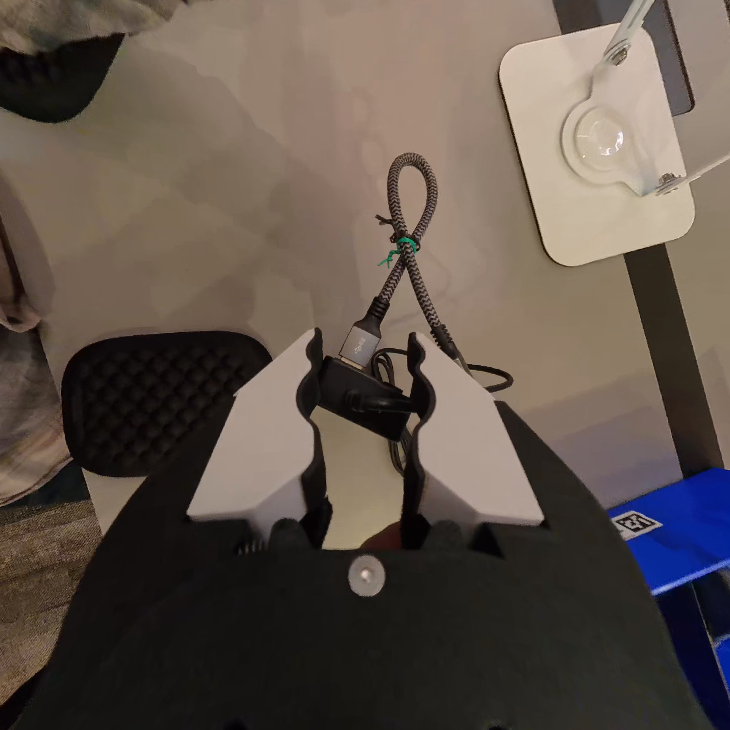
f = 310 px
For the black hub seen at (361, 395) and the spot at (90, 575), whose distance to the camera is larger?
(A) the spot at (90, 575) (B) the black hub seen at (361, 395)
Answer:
B
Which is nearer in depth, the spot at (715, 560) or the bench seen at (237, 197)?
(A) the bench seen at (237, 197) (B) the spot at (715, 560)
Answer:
B
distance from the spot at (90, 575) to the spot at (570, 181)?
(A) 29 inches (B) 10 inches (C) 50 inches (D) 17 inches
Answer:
D
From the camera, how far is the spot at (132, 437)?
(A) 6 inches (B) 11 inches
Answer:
B
